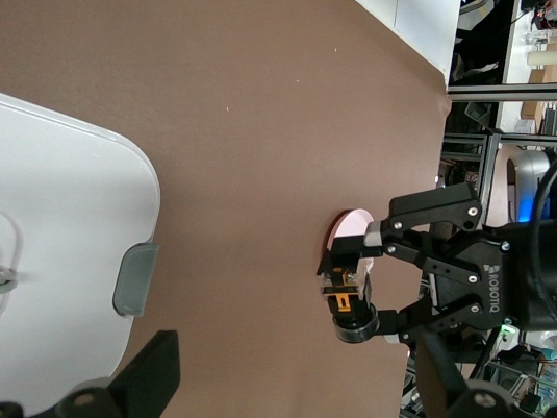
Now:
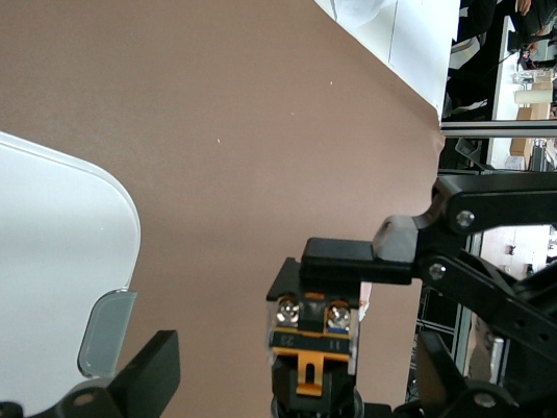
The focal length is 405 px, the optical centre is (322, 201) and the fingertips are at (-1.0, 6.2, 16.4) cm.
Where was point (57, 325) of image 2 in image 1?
[93, 273]
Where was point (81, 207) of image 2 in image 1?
[108, 171]
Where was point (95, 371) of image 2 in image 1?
[128, 310]
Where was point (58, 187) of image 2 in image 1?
[87, 153]
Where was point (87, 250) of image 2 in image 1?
[116, 208]
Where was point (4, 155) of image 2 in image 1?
[38, 125]
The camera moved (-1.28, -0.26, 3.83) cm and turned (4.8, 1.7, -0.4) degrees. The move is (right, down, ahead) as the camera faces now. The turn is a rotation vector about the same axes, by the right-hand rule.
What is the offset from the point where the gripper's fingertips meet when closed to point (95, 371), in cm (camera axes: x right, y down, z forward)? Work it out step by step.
In image 1: (128, 310)
Lens distortion: small
Without the rotation = (128, 310) rotated by (-4.8, -1.7, 0.4) degrees = (107, 348)
Disparity in y = 348 - 371 = -23 px
Pixels from centre = 348 - 201 = 147 px
Depth = (focal length * move down - pixels from centre * move ahead) / disparity = (405 * (-0.26) - 147 * 3.83) / (-23) = (-105.3 - 563.01) / (-23) = -668.31 / (-23) = 29.1 cm
Right of the camera ≈ -16.6 cm
Down from the camera ≈ 12.3 cm
From the fingertips = (right, down, depth) - fingertips = (-16.6, 12.3, 29.1) - (-1.0, 6.2, 16.4) = (-15.6, 6.1, 12.7) cm
Between the fingers? no
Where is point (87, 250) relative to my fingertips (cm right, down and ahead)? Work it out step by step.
In image 1: (116, 208)
Lens distortion: small
Without the rotation = (116, 208) rotated by (-4.8, -1.7, 0.4) degrees = (99, 241)
Disparity in x = 99 - 87 = 12 px
Pixels from centre = 99 - 322 = -223 px
Depth = (focal length * move right - pixels from centre * move ahead) / disparity = (405 * (-1.28) - (-223) * 3.83) / 12 = (-518.4 - (-854.09)) / 12 = 335.69 / 12 = 28.0 cm
Right of the camera ≈ -16.4 cm
Down from the camera ≈ 3.4 cm
From the fingertips = (right, down, depth) - fingertips = (-16.4, 3.4, 28.0) - (-1.0, 6.2, 16.4) = (-15.4, -2.8, 11.6) cm
Between the fingers? no
